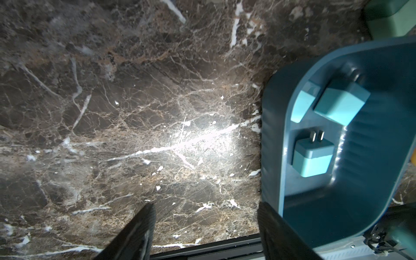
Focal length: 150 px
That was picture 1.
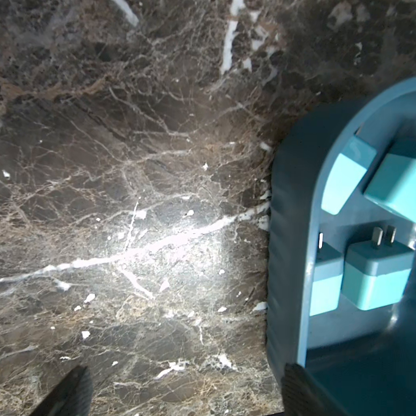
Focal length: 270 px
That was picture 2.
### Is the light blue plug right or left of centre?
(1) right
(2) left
(1)

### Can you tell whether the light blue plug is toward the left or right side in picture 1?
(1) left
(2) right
(2)

